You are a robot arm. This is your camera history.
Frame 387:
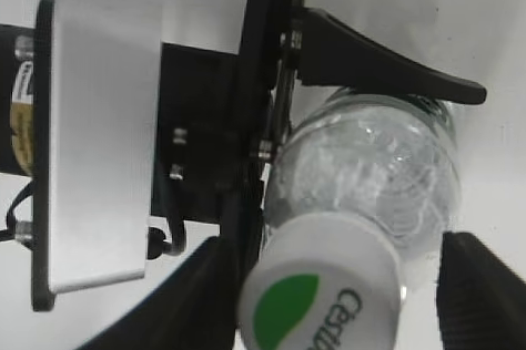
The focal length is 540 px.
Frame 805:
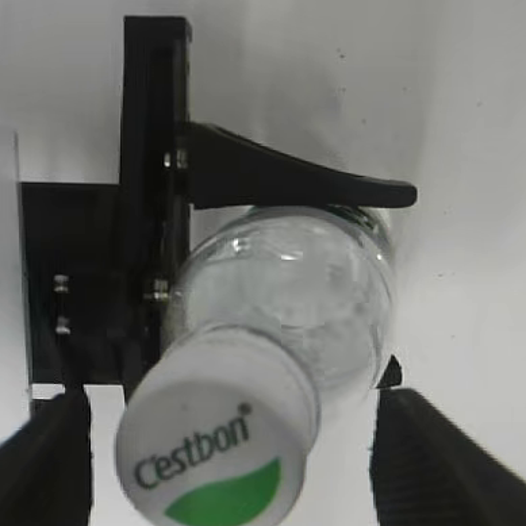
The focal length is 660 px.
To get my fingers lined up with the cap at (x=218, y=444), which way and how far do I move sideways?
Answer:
Left 0.003 metres.
